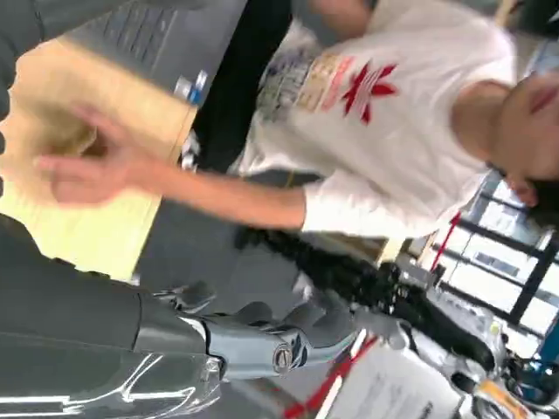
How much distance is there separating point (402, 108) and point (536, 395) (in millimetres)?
1467

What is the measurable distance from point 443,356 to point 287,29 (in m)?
1.309

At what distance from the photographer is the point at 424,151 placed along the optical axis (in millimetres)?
625

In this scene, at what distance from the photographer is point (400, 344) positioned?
1542mm

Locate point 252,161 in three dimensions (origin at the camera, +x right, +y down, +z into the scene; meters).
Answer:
(-0.066, -0.115, 0.911)

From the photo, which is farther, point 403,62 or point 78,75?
point 403,62

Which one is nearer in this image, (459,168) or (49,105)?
(49,105)

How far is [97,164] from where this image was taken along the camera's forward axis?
1.325 ft

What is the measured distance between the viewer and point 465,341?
1.534 m

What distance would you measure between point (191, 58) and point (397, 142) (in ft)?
1.182

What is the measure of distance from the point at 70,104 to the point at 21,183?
0.324 ft

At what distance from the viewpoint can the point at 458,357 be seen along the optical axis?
1480mm

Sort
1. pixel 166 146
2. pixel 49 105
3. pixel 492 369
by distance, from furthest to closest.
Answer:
pixel 492 369, pixel 166 146, pixel 49 105

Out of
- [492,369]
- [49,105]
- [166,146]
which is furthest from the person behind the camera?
[492,369]

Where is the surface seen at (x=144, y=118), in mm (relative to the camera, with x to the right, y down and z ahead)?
(-174, -118, 478)

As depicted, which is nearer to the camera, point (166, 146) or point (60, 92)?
point (60, 92)

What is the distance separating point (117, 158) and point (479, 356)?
5.205 ft

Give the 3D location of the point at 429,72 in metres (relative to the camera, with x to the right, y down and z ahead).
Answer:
(0.242, -0.222, 0.624)

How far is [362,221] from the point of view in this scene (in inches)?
25.47

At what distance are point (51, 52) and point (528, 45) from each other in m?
2.793

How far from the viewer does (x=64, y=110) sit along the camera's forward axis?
0.388 metres

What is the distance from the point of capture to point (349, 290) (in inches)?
73.29

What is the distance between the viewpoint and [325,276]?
1.992 m
